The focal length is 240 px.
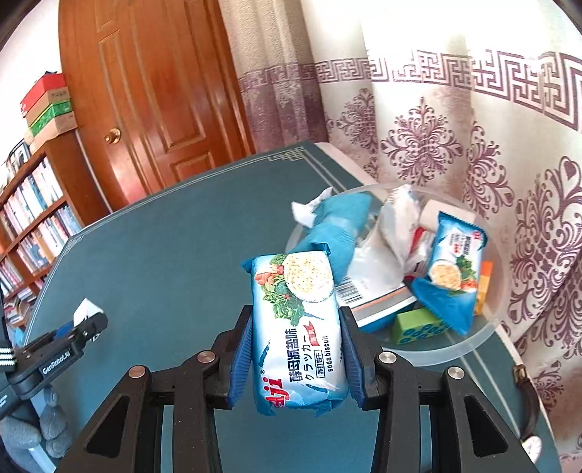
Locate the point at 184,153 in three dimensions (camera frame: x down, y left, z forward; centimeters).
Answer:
(-36.9, 46.9, 92.7)

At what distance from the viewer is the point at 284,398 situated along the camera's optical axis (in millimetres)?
78

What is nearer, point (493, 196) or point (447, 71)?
point (493, 196)

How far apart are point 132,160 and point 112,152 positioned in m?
0.118

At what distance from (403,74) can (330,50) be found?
222mm

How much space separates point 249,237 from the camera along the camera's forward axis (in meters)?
0.311

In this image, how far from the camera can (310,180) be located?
1.313ft

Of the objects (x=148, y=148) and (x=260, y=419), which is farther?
(x=148, y=148)

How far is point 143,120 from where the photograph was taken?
787 millimetres

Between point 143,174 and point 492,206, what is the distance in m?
1.180

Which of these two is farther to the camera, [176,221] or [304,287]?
[176,221]

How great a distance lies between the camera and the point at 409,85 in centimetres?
22.9

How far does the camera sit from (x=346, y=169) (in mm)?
414

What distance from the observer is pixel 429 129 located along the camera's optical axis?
274 mm

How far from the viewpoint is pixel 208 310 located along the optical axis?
0.761ft

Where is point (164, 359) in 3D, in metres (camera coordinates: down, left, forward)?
(0.122, 0.130, 0.191)

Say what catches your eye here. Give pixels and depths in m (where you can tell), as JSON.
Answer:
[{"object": "blue cloth", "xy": [337, 223], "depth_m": 0.193}, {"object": "watch", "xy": [533, 444]}, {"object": "blue soda biscuit pack", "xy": [297, 320], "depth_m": 0.099}, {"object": "green block", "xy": [421, 326], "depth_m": 0.145}, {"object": "clear round bowl", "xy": [442, 355]}, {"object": "patterned curtain", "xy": [488, 142]}]

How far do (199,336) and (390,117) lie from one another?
1.134ft
